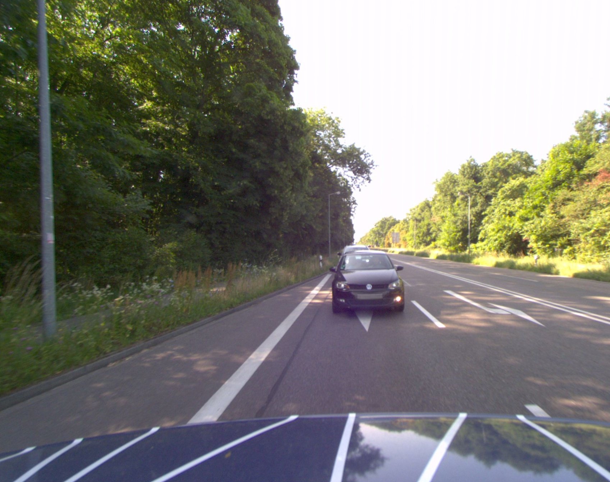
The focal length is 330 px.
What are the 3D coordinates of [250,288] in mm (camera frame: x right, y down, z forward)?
(-1511, 1383, 9863)

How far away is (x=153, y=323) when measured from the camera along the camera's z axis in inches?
255

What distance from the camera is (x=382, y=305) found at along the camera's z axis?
23.3 feet

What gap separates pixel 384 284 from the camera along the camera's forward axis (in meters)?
7.20

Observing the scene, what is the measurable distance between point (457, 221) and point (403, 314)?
43122mm

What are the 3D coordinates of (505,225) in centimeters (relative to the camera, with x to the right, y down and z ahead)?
(1993, -154, 3010)

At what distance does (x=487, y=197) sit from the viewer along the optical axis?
4430 centimetres

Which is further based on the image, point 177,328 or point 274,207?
point 274,207

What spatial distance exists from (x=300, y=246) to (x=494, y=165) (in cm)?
3006

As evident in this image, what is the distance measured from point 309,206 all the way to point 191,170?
12394 millimetres

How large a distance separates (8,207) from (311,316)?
7149mm

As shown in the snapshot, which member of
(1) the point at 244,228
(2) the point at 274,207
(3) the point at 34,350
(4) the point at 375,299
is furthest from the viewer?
(1) the point at 244,228

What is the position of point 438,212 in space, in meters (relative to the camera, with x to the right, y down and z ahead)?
(27.26, -5.85, 63.56)

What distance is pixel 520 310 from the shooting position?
736 cm

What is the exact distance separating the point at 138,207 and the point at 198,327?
22.4ft

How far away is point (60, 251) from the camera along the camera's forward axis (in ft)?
33.5

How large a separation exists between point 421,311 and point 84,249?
942 centimetres

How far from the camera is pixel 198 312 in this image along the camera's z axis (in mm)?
7590

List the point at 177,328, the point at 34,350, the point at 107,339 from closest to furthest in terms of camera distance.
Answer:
the point at 34,350 → the point at 107,339 → the point at 177,328

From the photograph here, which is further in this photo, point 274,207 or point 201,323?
point 274,207

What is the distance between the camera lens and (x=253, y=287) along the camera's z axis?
1015 centimetres

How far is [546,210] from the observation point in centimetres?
2570

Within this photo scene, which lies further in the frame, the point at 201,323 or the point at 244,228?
the point at 244,228
